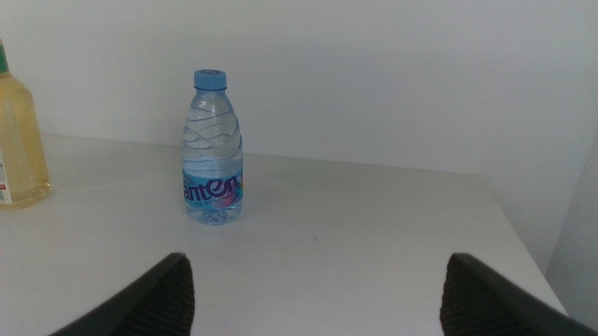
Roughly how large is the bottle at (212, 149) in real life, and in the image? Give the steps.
Real size ≈ 17.0 cm
Opposite edges: (212, 70), (212, 224)
Size in the image = 224 - 70 = 154 px
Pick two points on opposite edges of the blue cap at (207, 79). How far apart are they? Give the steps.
Real size ≈ 3.1 cm
Opposite edges: (194, 79), (225, 79)
Size in the image = 225 - 194 = 31 px
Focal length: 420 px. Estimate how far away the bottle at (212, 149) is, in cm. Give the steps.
Depth = focal length * real size / size in the image = 420 * 17.0 / 154 = 46.4 cm
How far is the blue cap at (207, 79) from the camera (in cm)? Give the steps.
Depth = focal length * real size / size in the image = 420 * 3.1 / 31 = 42.0 cm
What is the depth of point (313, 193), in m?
0.570
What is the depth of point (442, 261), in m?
0.446
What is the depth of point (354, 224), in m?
0.503
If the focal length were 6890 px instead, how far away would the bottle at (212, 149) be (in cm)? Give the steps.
Depth = focal length * real size / size in the image = 6890 * 17.0 / 154 = 760.6 cm
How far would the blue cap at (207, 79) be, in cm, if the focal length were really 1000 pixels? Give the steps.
Depth = focal length * real size / size in the image = 1000 * 3.1 / 31 = 100.0 cm
